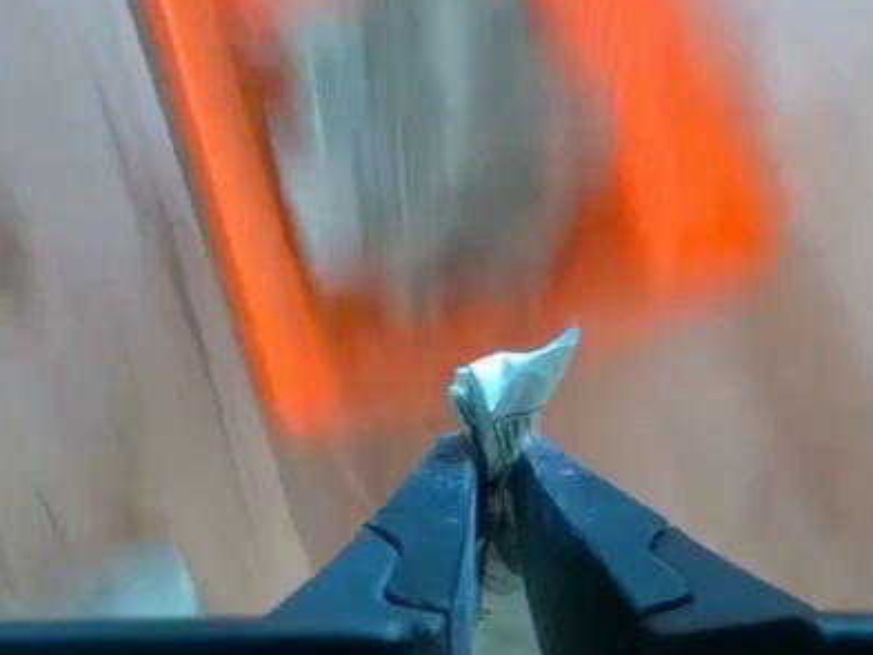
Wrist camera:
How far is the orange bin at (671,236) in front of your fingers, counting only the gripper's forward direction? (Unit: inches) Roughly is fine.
4 in more.

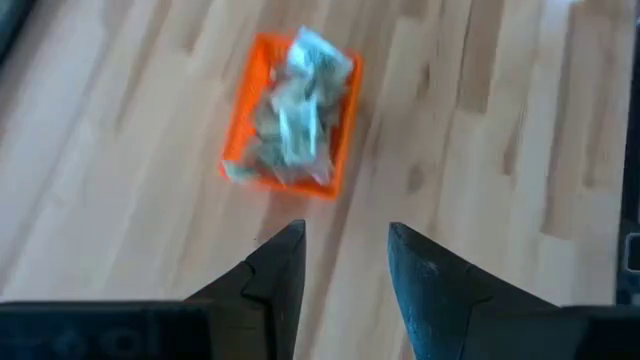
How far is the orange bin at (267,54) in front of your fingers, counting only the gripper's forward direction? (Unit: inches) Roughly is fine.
10 in more.

